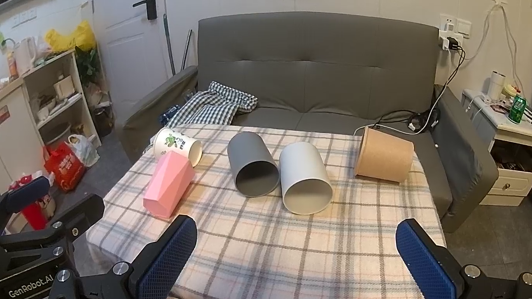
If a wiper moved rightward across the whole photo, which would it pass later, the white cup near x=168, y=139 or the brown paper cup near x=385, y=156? The brown paper cup
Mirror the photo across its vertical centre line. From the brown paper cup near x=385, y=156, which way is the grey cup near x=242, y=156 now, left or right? Right
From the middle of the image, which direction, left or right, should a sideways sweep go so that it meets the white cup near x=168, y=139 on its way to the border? Left
